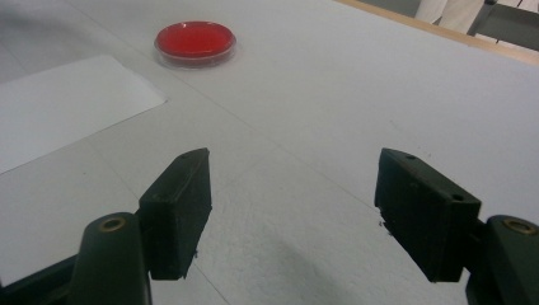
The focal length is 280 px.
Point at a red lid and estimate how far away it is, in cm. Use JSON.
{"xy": [193, 40], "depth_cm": 27.2}
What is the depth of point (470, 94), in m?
0.257
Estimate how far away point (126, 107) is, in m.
0.215
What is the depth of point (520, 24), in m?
1.236
